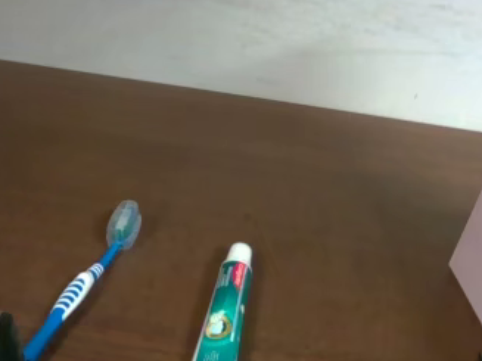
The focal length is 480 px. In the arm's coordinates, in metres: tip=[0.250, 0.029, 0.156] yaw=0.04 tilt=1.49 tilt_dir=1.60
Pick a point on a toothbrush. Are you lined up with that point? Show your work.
Toothbrush: pixel (124, 226)
Going straight down, the gripper lands: below the picture
Gap right in the picture ≈ -0.080 m
Gap up in the picture ≈ 0.212 m
Picture right, in the arm's axes = (cos(yaw), sin(yaw)) = (cos(0.04), sin(0.04)) = (0.999, 0.040)
Picture up, in the arm's axes = (-sin(yaw), cos(yaw)) = (-0.040, 0.999)
Move = gap right × picture right + gap up × picture up = -0.080 × (0.999, 0.040) + 0.212 × (-0.040, 0.999) = (-0.088, 0.209) m
Goal = tip + move = (0.250, 0.029) + (-0.088, 0.209) = (0.162, 0.238) m
Distance to move = √((-0.088)² + 0.209²) = 0.227 m
Lined up (within 0.02 m)? 0.227 ≥ 0.02, so no
